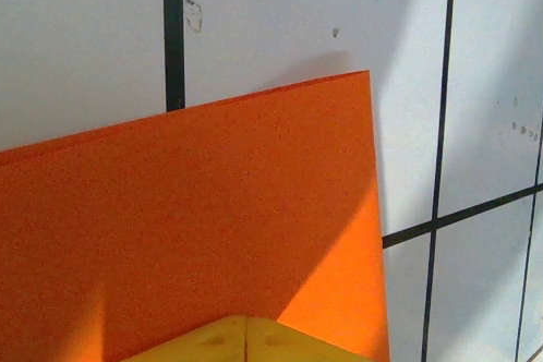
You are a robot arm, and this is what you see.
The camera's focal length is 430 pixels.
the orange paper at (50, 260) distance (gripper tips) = 1.9 inches
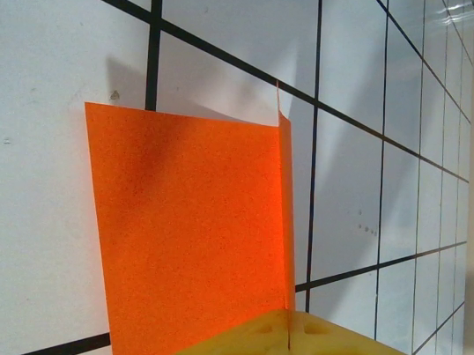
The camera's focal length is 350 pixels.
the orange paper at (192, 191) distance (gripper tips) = 2.2 inches
